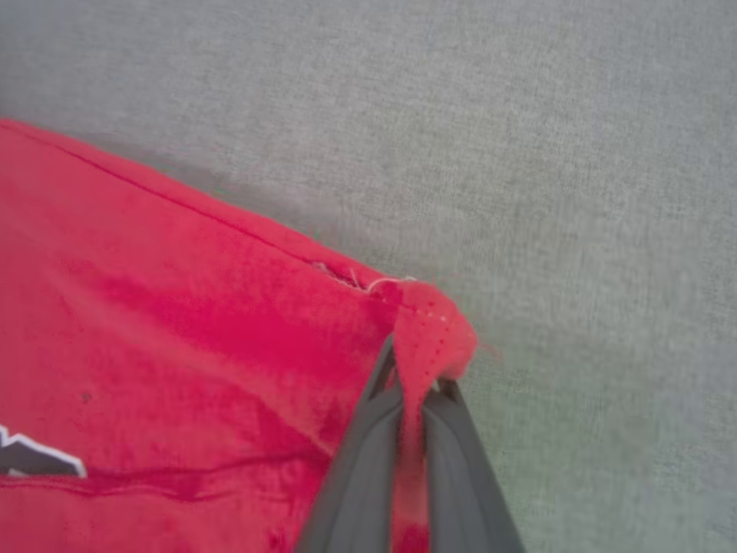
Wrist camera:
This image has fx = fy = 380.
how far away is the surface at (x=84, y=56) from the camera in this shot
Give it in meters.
approx. 0.199 m
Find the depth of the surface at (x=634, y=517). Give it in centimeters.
approx. 12.7 cm
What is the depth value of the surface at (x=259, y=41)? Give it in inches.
approx. 7.4 in
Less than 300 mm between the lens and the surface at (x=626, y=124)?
yep
